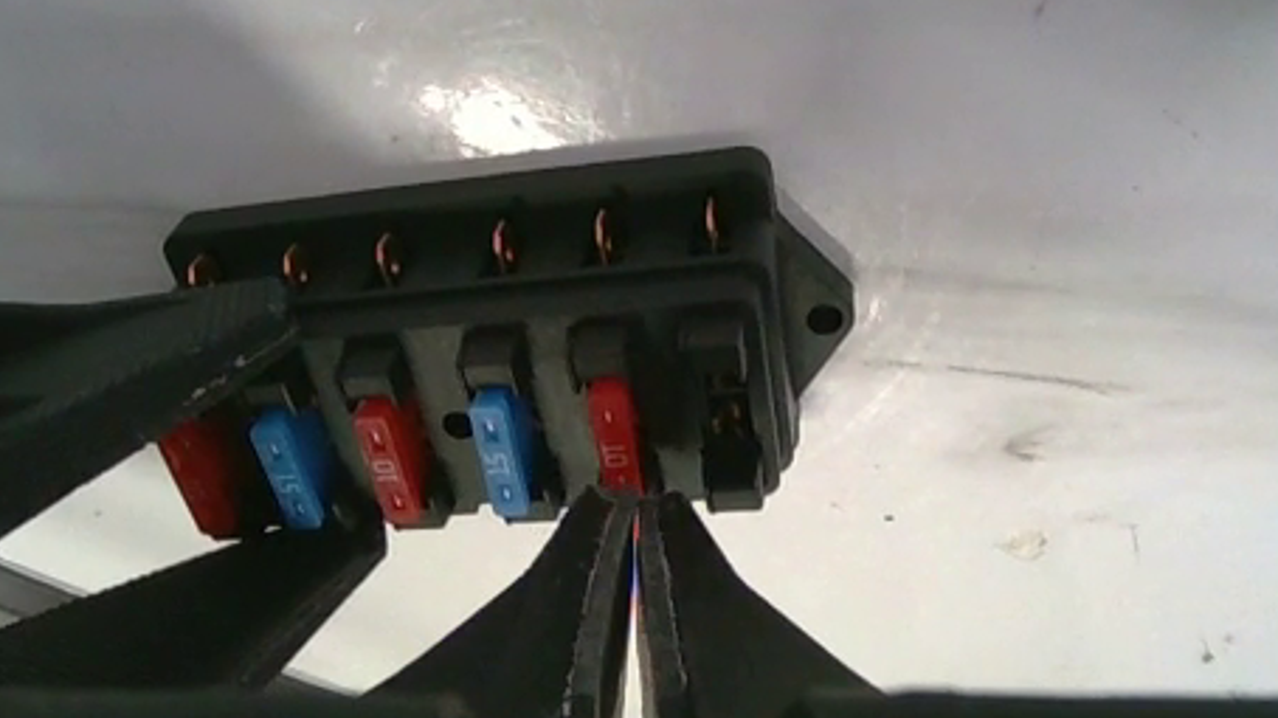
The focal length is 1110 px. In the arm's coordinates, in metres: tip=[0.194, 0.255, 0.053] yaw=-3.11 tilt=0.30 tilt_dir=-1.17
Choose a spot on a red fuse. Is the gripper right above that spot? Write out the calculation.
Red fuse: pixel (392, 440)
Where the gripper would land: (618, 479)
Gap right in the image ≈ -0.031 m
Gap up in the image ≈ 0.007 m
Image right, in the arm's axes = (cos(yaw), sin(yaw)) = (cos(-3.11), sin(-3.11)) = (-1.000, -0.032)
Image up, in the arm's axes = (-sin(yaw), cos(yaw)) = (0.032, -1.000)
Move = gap right × image right + gap up × image up = -0.031 × (-1.000, -0.032) + 0.007 × (0.032, -1.000) = (0.031, -0.006) m
Target = tip + move = (0.194, 0.255) + (0.031, -0.006) = (0.225, 0.249) m
Distance to move = √(0.031² + (-0.006)²) = 0.032 m
Lined up (within 0.02 m)? 0.032 ≥ 0.02, so no
